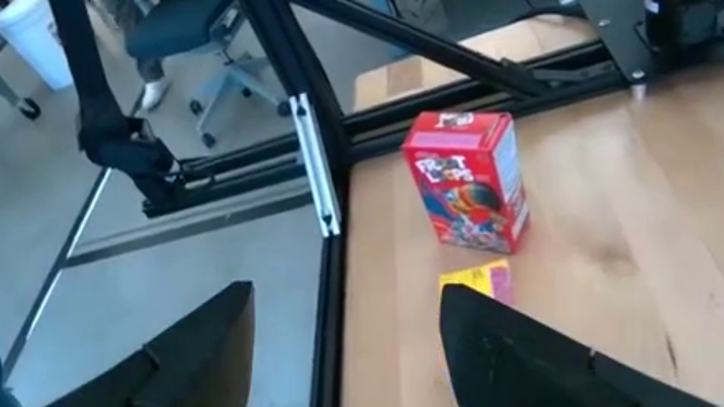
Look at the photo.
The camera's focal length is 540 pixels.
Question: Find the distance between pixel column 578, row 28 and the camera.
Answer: 661 millimetres

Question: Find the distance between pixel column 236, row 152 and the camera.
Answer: 714 millimetres

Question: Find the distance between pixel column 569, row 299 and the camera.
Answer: 428 millimetres

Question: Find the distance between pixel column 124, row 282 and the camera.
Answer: 2024 millimetres

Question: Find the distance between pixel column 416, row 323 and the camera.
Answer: 457 millimetres

